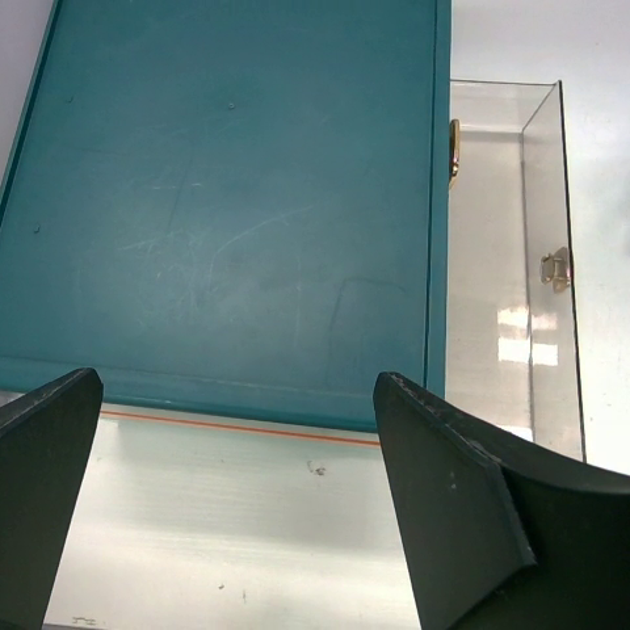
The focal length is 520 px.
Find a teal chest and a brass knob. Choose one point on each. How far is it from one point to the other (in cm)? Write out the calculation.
Teal chest: pixel (221, 197), depth ≈ 25.0 cm
Brass knob: pixel (555, 267), depth ≈ 41.9 cm
Gap in the image plane ≈ 26.5 cm
Depth gap = 41.9 − 25.0 = 16.9 cm
Straight-line distance = √(gap in the image plane² + depth gap²) = √(26.5² + 16.9²) = 31.4 cm
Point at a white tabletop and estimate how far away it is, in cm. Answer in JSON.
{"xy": [234, 538], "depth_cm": 42.5}
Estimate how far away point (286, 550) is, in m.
0.42
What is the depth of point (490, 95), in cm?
51.5
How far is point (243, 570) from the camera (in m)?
0.42
